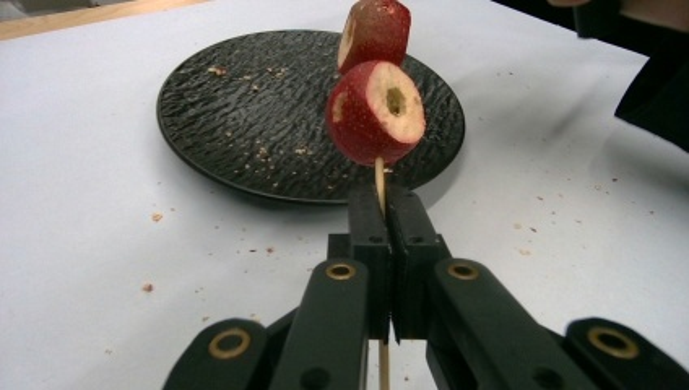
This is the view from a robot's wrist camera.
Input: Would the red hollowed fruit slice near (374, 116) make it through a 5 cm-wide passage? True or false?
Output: true
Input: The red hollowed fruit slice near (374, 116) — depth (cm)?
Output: 8.3 cm
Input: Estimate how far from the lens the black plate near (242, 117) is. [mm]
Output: 239 mm
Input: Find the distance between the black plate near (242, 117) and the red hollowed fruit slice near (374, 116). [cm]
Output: 17.7 cm
